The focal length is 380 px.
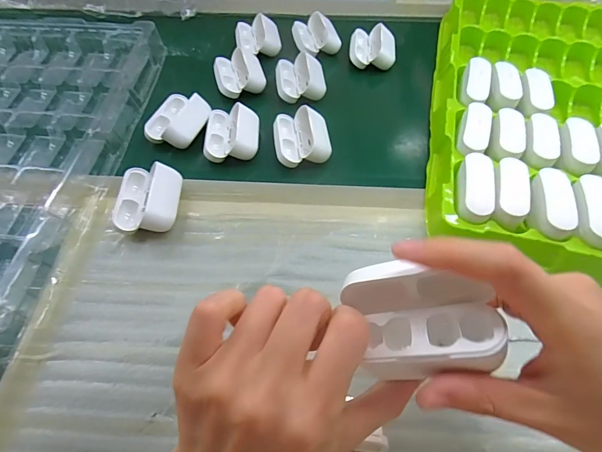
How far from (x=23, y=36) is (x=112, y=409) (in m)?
0.46

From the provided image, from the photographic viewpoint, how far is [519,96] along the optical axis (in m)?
0.38

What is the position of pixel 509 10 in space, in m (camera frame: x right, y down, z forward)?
(0.271, -0.280, 0.491)

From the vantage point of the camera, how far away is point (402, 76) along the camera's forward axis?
0.47 m

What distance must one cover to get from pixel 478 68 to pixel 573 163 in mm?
139

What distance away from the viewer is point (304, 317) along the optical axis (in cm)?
15.1

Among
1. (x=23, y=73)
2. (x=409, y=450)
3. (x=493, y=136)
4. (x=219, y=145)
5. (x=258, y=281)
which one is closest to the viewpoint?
(x=409, y=450)

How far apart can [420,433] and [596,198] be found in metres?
0.22

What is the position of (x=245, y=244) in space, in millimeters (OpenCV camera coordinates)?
(-47, 16, 319)

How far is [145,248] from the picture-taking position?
1.065 feet

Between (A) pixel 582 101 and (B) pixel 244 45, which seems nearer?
(A) pixel 582 101

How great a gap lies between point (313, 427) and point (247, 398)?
0.086ft

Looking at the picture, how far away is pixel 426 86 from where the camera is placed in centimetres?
44.2

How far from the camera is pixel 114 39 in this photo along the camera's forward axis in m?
0.45

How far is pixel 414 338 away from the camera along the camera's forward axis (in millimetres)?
158

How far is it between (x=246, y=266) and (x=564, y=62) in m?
0.45

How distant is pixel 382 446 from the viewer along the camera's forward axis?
0.761 ft

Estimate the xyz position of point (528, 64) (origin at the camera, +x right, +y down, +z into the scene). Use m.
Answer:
(0.276, -0.195, 0.458)

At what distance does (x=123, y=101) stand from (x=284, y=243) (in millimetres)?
267

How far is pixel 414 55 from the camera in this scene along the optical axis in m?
0.48

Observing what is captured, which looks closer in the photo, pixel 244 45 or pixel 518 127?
pixel 518 127

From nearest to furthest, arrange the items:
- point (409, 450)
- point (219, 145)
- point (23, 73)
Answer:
1. point (409, 450)
2. point (219, 145)
3. point (23, 73)

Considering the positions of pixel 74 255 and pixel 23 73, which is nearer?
pixel 74 255
